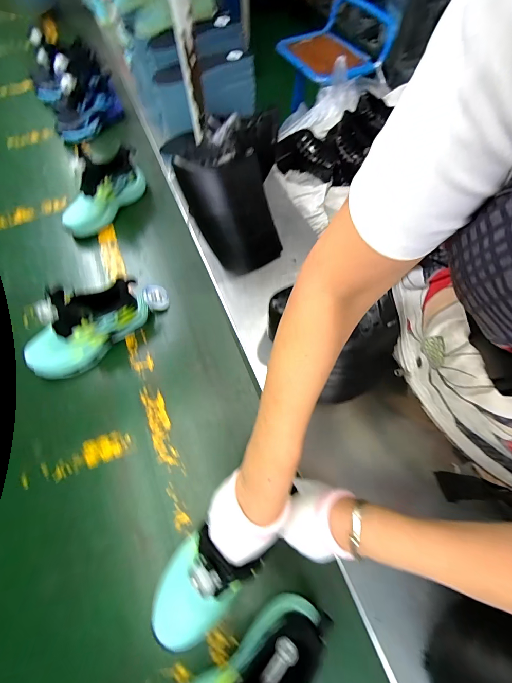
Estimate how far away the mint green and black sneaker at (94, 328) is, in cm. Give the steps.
Edge pixels: (23, 356), (143, 295)
Actual size parallel to the image plane ≈ 22.3 cm
Size in pixels = √((143 - 23)² + (356 - 295)²) = 135 px
Focal length ≈ 300 px
Distance from the camera = focal length · actual size / size in pixels = 300 · 22.3 / 135 = 49.6 cm
